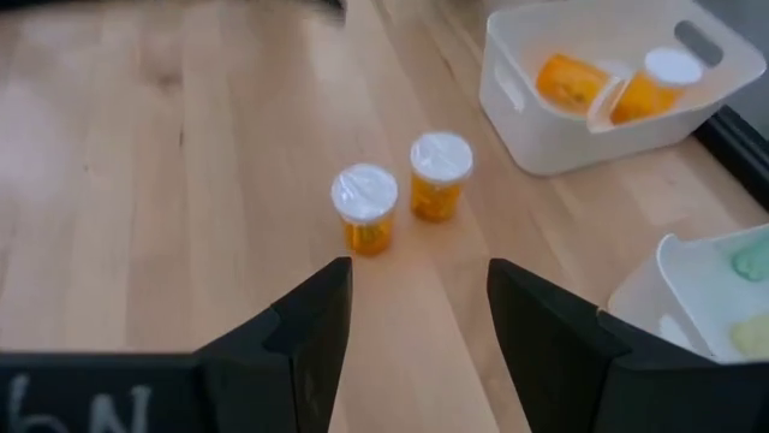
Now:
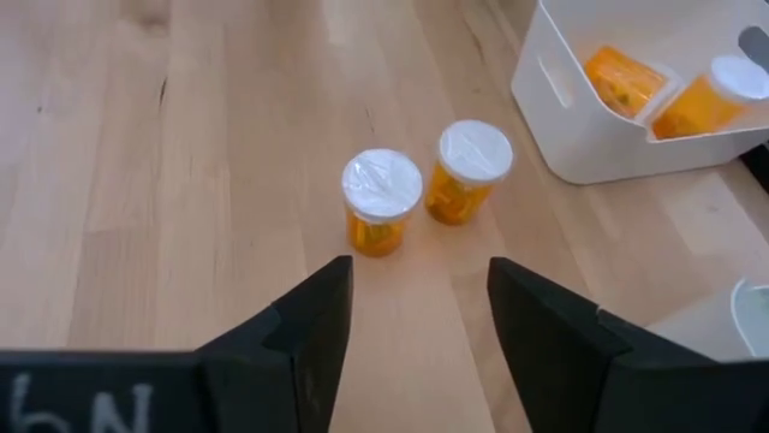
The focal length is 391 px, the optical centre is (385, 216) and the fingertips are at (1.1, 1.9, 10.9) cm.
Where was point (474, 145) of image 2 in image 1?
[439, 152]
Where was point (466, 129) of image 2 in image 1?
[431, 140]
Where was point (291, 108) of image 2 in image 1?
[288, 139]
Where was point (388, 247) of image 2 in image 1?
[380, 246]
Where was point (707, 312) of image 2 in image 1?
[646, 272]
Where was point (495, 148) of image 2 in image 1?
[456, 153]
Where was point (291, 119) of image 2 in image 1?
[289, 148]
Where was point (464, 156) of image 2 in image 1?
[431, 162]
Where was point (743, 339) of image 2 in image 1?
[675, 296]
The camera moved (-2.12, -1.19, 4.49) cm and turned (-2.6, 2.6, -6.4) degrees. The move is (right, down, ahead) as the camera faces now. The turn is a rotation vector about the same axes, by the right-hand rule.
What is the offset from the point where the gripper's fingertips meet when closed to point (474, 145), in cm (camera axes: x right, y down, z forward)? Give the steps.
Same point in image 1: (439, 152)
Lens distortion: small
Without the rotation = (439, 152) rotated by (2.6, -2.6, 6.4) degrees = (429, 140)
Parallax in x = 429 − 474 = -45 px
Pixels from centre = 429 − 385 = 44 px
Depth = (focal length × move right − pixels from centre × move ahead) ÷ parallax = (391 × (-2.12) − 44 × 4.49) ÷ (-45) = (-828.92 − 197.56) ÷ (-45) = -1026.48 ÷ (-45) = 22.8 cm
Right of the camera = (x − centre x) × depth ÷ focal length = (474 − 385) × 22.8 ÷ 391 = 5.2 cm
Down from the camera = (y − centre y) × depth ÷ focal length = (145 − 216) × 22.8 ÷ 391 = -4.1 cm
Offset = (right, down, depth) − fingertips = (5.2, -4.1, 22.8) − (1.1, 1.9, 10.9) = (4.1, -6.0, 11.9) cm
Between the fingers? no
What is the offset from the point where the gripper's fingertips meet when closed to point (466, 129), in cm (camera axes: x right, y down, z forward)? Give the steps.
Same point in image 1: (431, 140)
Lens distortion: small
Without the rotation = (431, 140) rotated by (2.6, -2.6, 6.4) degrees = (423, 127)
Parallax in x = 423 − 466 = -43 px
Pixels from centre = 423 − 385 = 38 px
Depth = (focal length × move right − pixels from centre × move ahead) ÷ parallax = (391 × (-2.12) − 38 × 4.49) ÷ (-43) = (-828.92 − 170.62) ÷ (-43) = -999.54 ÷ (-43) = 23.2 cm
Right of the camera = (x − centre x) × depth ÷ focal length = (466 − 385) × 23.2 ÷ 391 = 4.8 cm
Down from the camera = (y − centre y) × depth ÷ focal length = (129 − 216) × 23.2 ÷ 391 = -5.2 cm
Offset = (right, down, depth) − fingertips = (4.8, -5.2, 23.2) − (1.1, 1.9, 10.9) = (3.7, -7.1, 12.3) cm
Between the fingers? no
